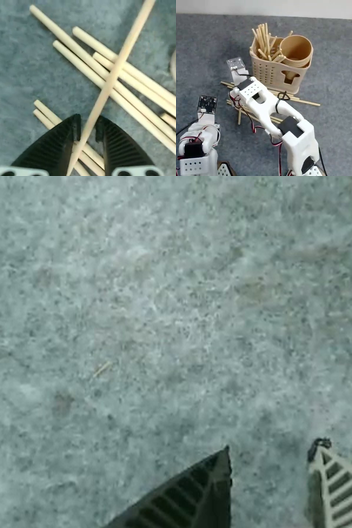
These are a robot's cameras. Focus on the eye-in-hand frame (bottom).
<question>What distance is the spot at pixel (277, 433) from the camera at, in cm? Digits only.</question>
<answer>12.7</answer>
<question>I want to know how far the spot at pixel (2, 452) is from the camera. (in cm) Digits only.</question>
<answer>14.2</answer>
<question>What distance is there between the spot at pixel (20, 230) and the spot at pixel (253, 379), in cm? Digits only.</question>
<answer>7.4</answer>
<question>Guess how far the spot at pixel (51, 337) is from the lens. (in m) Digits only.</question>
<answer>0.144</answer>
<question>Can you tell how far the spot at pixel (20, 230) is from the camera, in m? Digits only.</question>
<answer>0.150</answer>
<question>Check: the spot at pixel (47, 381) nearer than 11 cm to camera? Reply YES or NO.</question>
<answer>NO</answer>
